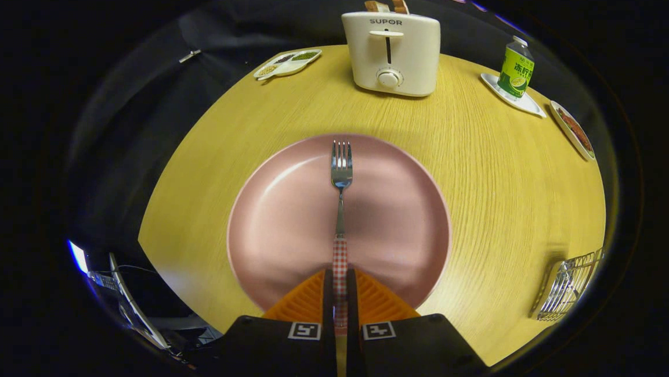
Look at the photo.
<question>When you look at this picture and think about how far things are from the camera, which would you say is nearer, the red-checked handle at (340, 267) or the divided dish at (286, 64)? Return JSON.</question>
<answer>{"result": "red-checked handle"}</answer>
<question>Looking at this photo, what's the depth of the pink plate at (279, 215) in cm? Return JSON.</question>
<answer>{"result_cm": 18}</answer>
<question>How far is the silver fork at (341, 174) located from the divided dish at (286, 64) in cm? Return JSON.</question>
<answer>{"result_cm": 43}</answer>
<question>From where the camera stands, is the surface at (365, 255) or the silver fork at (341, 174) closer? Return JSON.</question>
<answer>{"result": "surface at (365, 255)"}</answer>
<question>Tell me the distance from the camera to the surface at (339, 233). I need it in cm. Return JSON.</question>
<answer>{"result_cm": 16}</answer>
